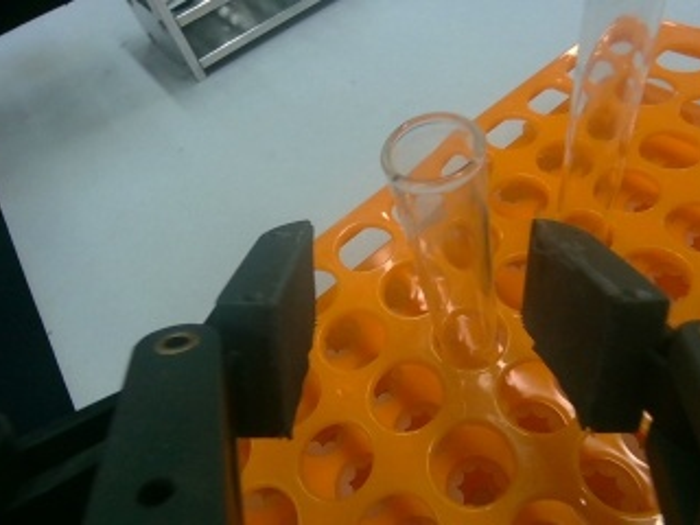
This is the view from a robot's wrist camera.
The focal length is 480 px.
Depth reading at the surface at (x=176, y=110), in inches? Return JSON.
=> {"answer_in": 12.8}
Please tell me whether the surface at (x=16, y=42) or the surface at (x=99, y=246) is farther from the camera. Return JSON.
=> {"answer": "surface at (x=16, y=42)"}
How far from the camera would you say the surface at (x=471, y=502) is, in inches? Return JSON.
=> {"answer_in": 4.2}
